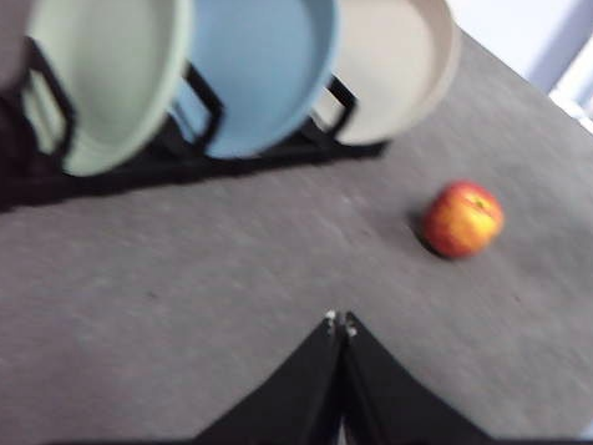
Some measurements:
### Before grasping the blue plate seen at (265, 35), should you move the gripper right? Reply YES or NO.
NO.

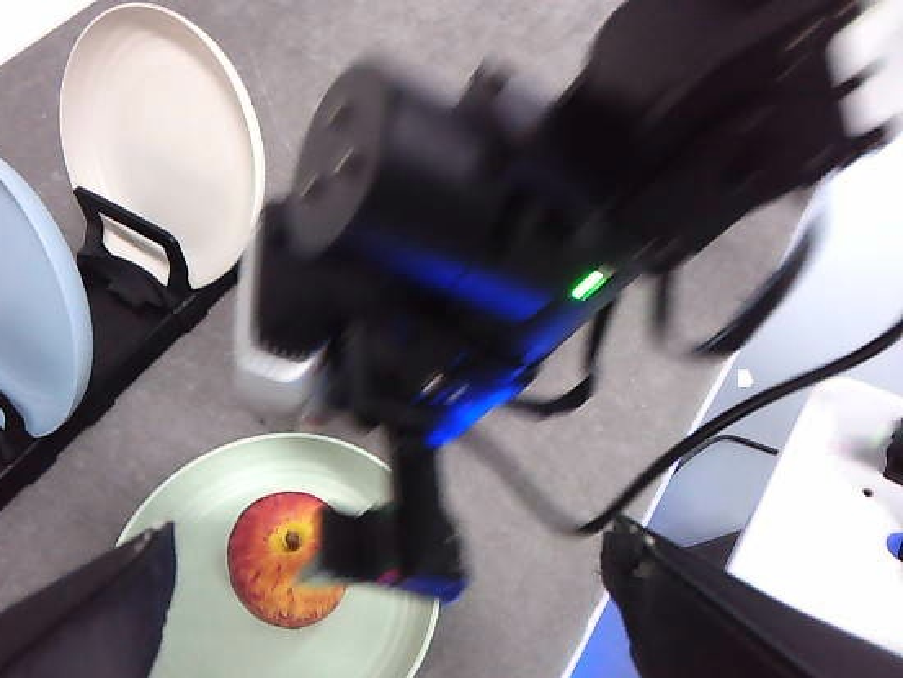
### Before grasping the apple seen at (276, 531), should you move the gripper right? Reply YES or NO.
NO.

